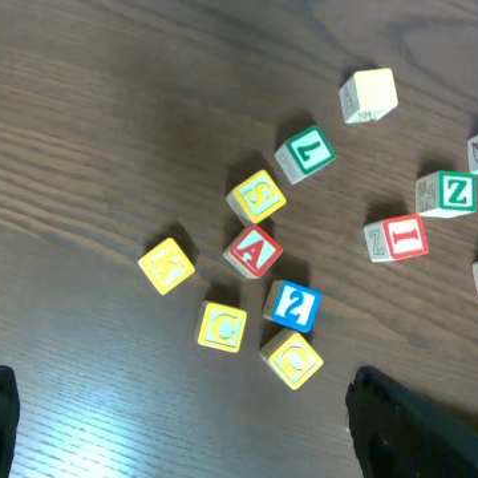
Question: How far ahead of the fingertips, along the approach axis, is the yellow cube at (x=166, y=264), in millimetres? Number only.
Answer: 195

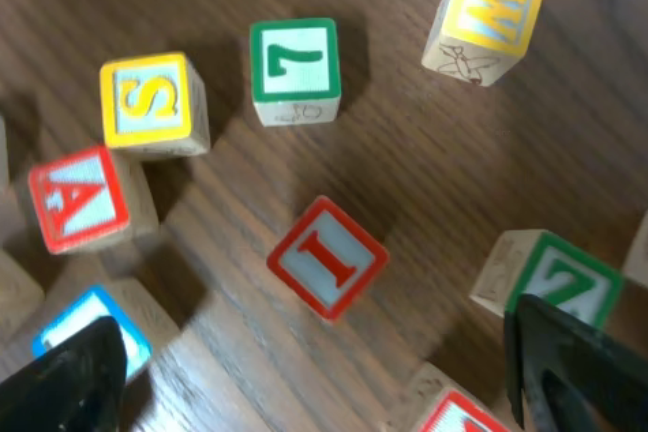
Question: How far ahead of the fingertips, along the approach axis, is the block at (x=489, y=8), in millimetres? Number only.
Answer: 93

